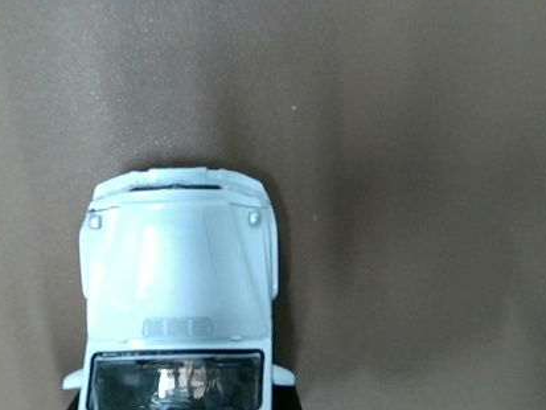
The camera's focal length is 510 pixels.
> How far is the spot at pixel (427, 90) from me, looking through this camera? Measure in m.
approximately 0.147 m
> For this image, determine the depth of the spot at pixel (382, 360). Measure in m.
approximately 0.161 m
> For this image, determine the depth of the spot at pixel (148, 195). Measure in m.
approximately 0.124 m
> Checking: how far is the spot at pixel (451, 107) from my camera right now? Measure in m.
approximately 0.148 m
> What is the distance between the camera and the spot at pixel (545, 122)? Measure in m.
approximately 0.150 m
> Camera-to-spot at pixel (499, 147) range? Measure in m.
approximately 0.151 m
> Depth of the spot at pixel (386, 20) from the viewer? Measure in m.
approximately 0.143 m
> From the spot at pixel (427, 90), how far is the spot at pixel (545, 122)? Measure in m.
approximately 0.034 m
